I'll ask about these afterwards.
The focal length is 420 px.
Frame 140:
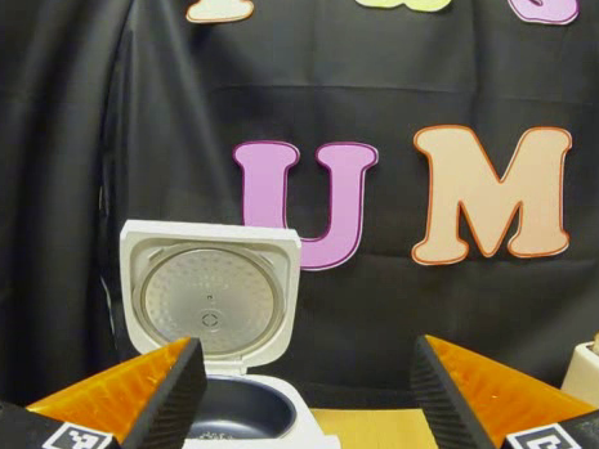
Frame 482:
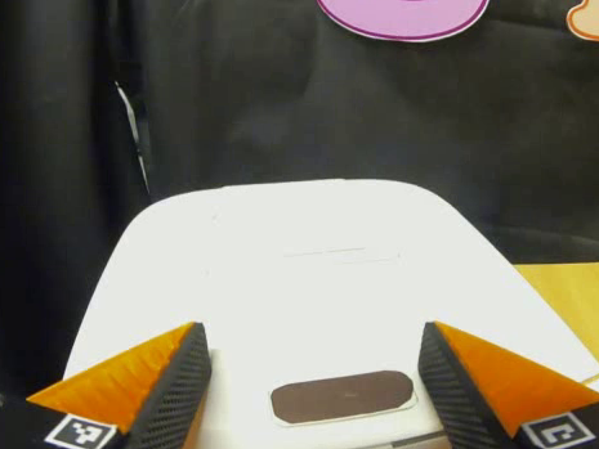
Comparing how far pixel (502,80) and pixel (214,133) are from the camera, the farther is pixel (214,133).
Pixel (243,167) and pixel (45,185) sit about two hundred ninety-six millimetres from each other.
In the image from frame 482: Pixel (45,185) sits four hundred seventy millimetres from the camera.
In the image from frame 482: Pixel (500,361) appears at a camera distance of one hundred eighteen millimetres.
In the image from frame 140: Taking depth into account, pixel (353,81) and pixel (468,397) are seven hundred sixty-three millimetres apart.
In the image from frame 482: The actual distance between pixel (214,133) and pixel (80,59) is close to two hundred thirty-four millimetres.
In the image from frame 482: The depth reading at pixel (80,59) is four hundred forty-nine millimetres.
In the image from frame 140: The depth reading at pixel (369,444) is five hundred seventy-nine millimetres.
